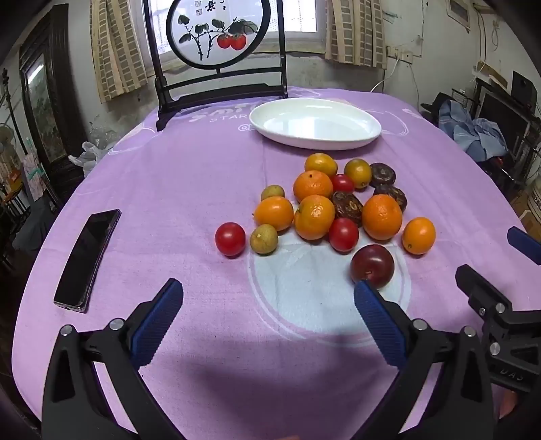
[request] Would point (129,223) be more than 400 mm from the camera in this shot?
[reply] No
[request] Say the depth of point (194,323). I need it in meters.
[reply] 0.152 m
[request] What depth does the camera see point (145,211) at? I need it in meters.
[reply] 0.248 m
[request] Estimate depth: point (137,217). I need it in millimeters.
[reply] 242 mm
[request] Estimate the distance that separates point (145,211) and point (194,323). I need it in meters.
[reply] 0.173 m
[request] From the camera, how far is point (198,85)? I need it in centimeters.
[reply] 95.4 cm
